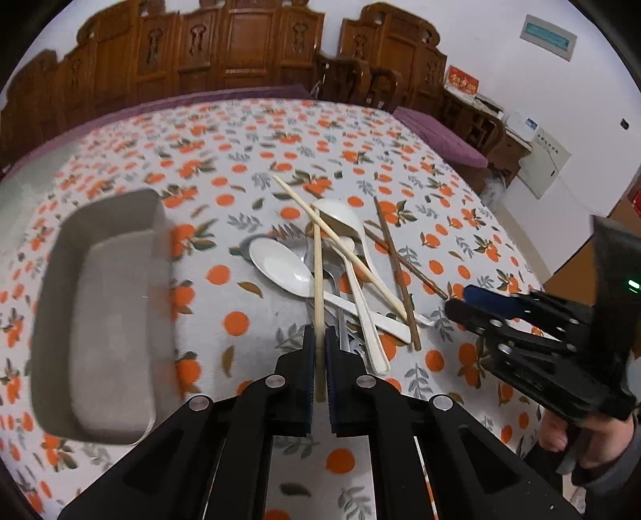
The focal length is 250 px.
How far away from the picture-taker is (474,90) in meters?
1.079

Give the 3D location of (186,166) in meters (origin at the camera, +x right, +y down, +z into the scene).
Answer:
(-0.189, -0.150, 0.288)

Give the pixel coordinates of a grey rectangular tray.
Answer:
(100, 312)

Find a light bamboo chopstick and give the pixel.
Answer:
[318, 280]

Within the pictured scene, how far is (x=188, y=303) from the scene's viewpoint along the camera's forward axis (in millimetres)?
184

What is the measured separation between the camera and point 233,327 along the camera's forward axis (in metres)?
0.182

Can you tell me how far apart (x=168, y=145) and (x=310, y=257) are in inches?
13.11

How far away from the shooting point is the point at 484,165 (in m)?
0.900

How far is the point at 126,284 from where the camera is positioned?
175 mm

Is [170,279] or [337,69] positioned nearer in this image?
[170,279]

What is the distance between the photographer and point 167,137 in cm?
33.4

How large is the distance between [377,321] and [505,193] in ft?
6.070

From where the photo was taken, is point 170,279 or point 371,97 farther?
point 371,97

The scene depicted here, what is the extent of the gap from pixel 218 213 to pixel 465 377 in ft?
0.995

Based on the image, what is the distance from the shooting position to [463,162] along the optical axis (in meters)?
0.862

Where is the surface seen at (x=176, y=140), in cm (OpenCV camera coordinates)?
(-24.9, -23.0, 32.9)

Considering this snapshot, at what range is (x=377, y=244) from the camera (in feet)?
0.867

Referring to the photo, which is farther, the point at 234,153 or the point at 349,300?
the point at 234,153

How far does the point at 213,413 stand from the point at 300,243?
7.02 inches
